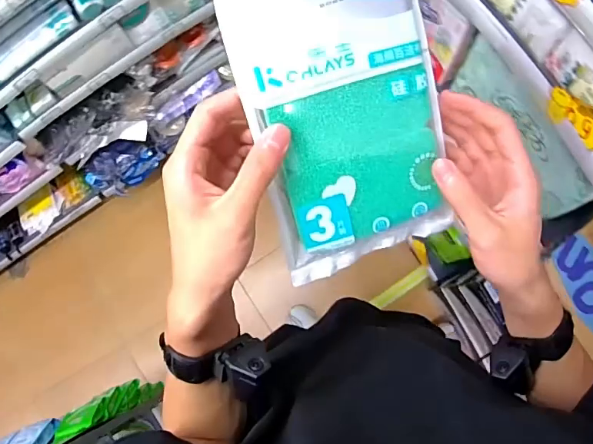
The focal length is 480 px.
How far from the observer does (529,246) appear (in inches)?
12.55

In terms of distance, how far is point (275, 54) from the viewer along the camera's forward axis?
27.7cm

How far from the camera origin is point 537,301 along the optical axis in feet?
1.113

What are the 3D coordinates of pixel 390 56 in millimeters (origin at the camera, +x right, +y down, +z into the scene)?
(63, -106, 292)

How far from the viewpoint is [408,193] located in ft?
1.129

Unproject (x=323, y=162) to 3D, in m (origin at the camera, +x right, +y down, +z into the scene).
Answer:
(0.018, -0.039, 0.316)

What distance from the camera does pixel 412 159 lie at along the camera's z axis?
1.089 feet

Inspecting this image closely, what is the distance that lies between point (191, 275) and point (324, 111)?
0.138m

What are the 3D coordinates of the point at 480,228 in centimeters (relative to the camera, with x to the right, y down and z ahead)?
(12.8, 0.6, 31.4)

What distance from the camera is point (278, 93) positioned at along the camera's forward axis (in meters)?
0.286

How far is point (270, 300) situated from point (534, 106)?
1.195 meters

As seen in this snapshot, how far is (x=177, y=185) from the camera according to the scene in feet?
0.983

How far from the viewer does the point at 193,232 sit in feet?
0.983

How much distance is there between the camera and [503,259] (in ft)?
1.054
